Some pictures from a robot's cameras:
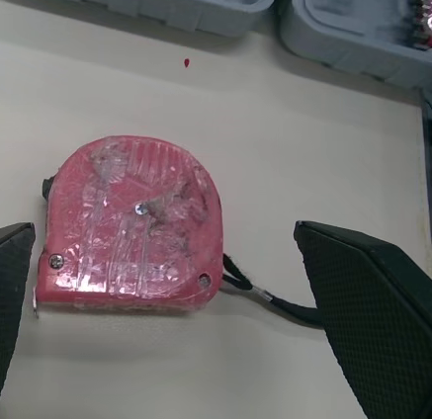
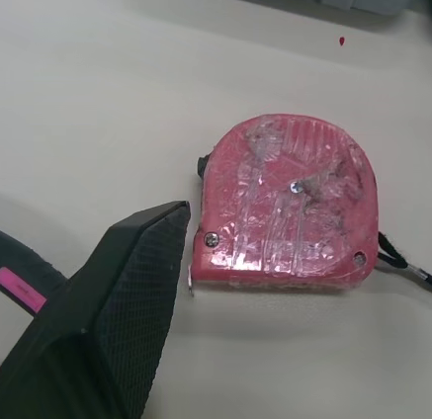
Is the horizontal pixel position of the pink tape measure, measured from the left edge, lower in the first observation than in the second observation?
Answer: Yes.
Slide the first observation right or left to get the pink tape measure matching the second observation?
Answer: Right.
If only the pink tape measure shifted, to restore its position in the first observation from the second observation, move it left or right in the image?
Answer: Left.
